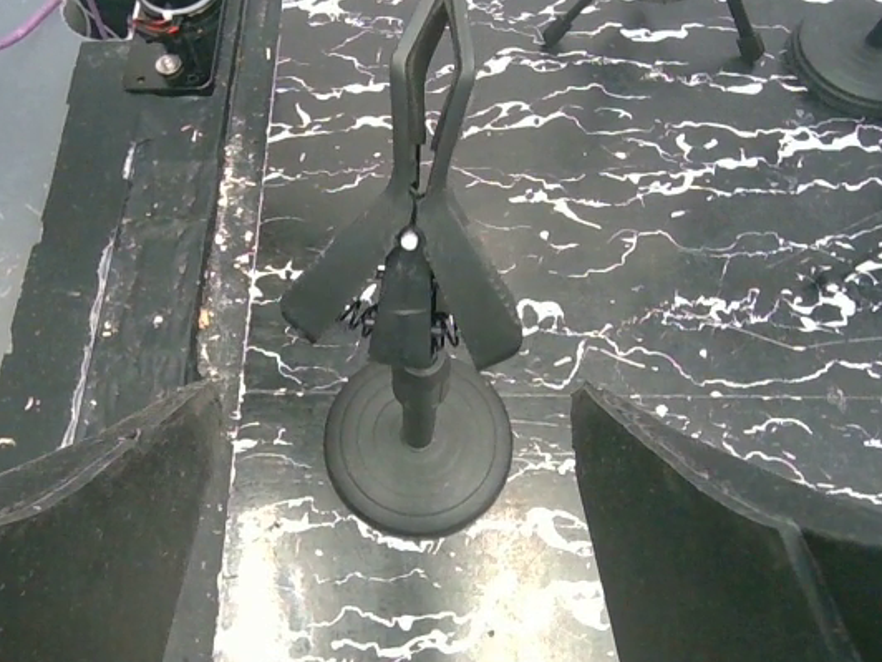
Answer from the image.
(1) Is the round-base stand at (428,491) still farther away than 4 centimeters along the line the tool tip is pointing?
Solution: yes
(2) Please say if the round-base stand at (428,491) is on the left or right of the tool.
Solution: Right.
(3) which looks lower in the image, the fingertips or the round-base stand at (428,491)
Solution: The round-base stand at (428,491).
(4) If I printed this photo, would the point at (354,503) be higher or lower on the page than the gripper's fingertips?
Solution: Lower.
